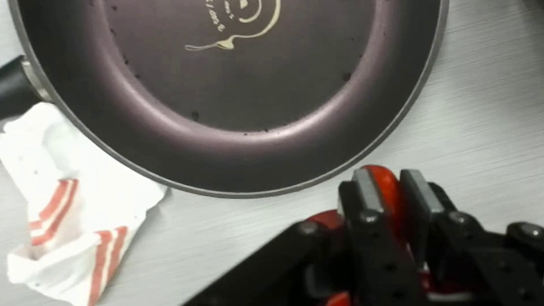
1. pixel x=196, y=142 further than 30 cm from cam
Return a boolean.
true
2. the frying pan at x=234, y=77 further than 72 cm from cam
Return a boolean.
false
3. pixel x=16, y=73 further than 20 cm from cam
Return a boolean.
true
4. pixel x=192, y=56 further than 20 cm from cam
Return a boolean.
true
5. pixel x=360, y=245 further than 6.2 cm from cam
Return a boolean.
true
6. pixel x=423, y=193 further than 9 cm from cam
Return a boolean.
true
